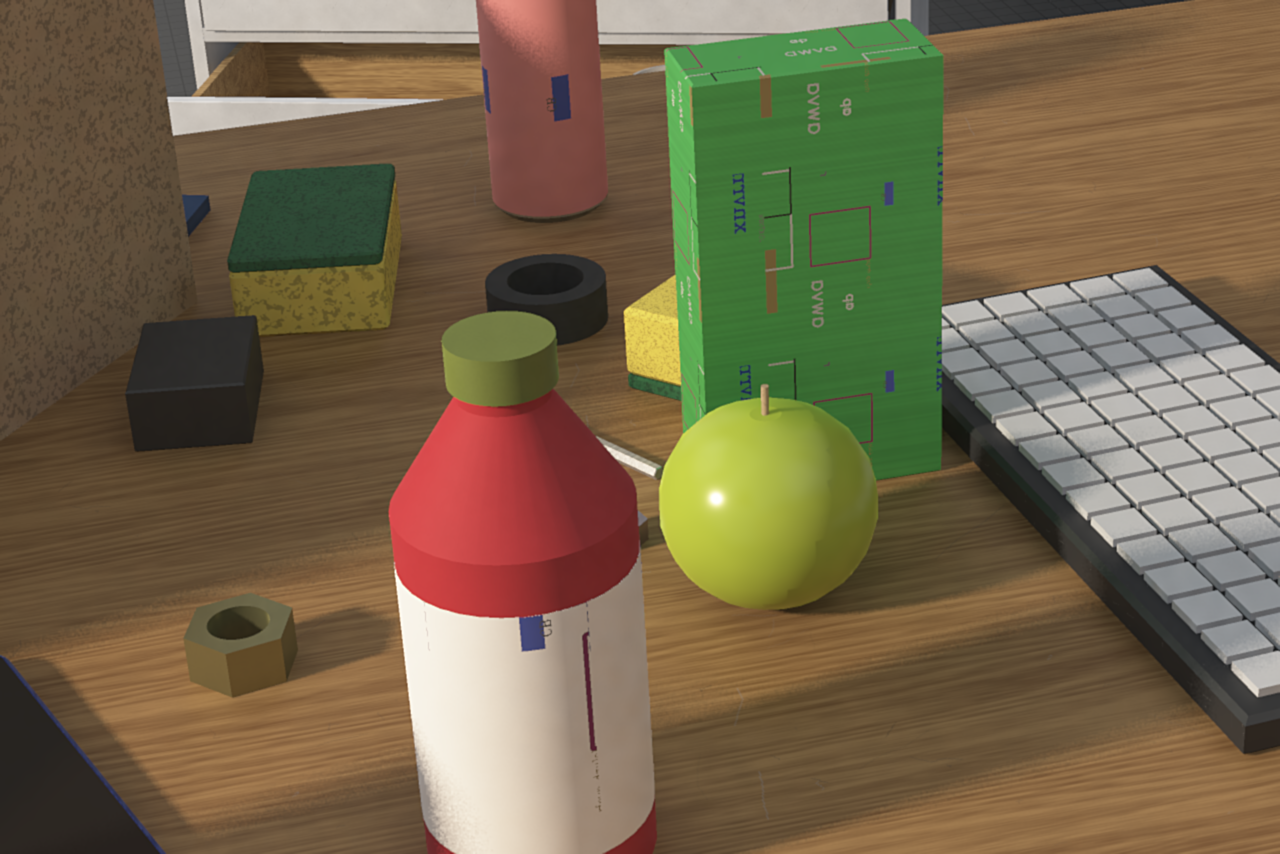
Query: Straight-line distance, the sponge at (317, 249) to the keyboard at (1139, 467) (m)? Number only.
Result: 0.355
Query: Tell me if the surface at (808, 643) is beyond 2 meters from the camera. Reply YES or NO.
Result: NO
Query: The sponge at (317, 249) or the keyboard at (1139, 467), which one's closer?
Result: keyboard
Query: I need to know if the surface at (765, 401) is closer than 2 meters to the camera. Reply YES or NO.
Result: YES
